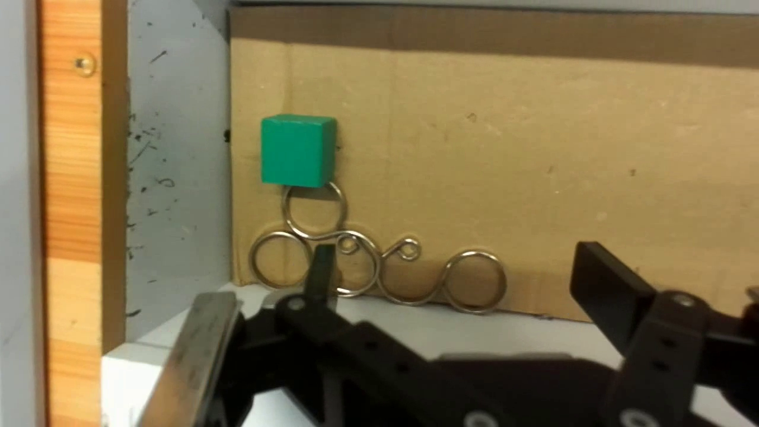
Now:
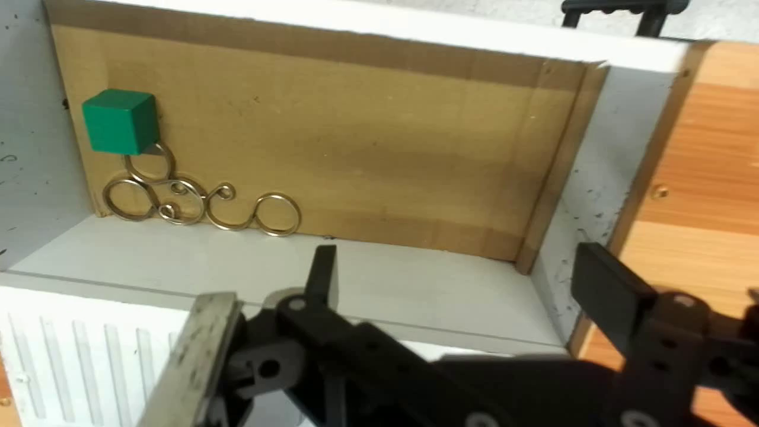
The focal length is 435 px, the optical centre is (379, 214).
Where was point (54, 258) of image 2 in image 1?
hidden
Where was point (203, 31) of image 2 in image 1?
[413, 33]
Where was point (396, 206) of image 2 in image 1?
[657, 266]
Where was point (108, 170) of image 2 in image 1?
[261, 221]
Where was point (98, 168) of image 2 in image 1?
[249, 219]
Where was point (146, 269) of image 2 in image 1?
hidden
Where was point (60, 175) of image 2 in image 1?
[207, 221]
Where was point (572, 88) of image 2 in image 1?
out of view
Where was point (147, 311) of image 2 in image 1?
hidden
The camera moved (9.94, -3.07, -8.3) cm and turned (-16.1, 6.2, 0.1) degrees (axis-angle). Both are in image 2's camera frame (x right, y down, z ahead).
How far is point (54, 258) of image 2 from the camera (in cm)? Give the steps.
Same point in image 1: hidden, so can't triangulate
Estimated depth ≈ 27.0 cm
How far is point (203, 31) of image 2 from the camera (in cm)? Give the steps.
Same point in image 1: (413, 33)
Lens distortion: small
Without the rotation = (413, 33) rotated by (16.1, -6.2, -0.1) degrees = (367, -134)
Shift in y = -134 - 31 = -165 px
Pixels from centre = -134 - 214 = -348 px
Depth = (focal length · move down - pixels from centre · move ahead) / shift = (435 · (-3.07) - (-348) · (-8.3)) / (-165) = (-1335.45 - 2888.4) / (-165) = -4223.85 / (-165) = 25.6 cm
